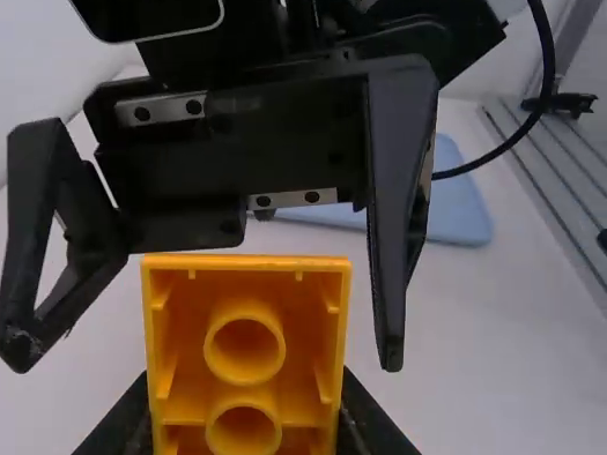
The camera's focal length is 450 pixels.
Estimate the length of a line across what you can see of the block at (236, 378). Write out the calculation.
Real span ≈ 3.1 cm
Opposite edges: (148, 378), (341, 378)
Span in pixels = 341 - 148 = 193 px
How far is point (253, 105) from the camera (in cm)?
14.7
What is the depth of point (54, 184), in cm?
14.0
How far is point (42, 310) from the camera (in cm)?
13.1
